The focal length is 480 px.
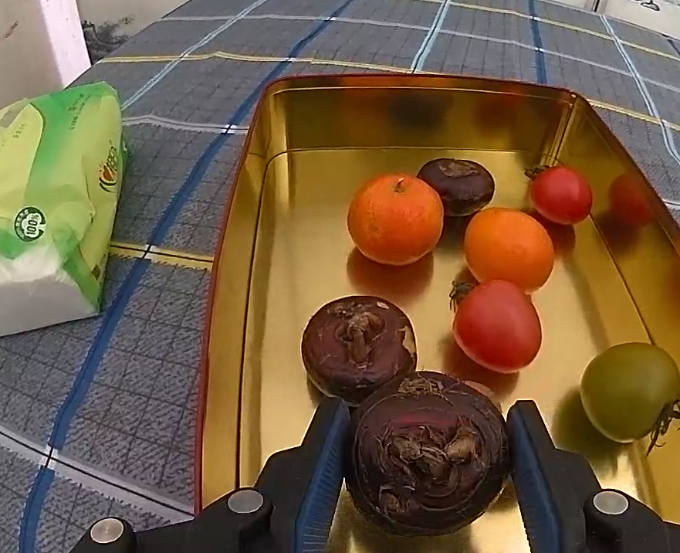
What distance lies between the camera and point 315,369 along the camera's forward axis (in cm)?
15.8

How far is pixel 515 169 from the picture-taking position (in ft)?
0.84

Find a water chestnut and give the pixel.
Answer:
[428, 452]

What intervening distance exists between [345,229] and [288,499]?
0.16m

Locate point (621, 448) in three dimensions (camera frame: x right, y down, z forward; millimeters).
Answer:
(105, 66, 149)

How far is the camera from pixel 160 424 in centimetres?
16.5

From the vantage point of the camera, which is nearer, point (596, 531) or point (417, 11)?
point (596, 531)

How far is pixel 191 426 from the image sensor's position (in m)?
0.17

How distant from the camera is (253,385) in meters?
0.17

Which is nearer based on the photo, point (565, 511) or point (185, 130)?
point (565, 511)

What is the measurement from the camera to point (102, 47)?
829mm

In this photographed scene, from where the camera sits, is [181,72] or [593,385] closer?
[593,385]

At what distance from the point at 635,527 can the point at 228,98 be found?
0.34m

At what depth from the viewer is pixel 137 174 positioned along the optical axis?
0.27 metres

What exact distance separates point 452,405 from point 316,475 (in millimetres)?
38

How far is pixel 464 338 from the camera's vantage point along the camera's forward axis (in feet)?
0.55

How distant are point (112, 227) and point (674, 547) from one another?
0.24m

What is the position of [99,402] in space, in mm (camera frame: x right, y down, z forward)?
(-100, 49, 171)
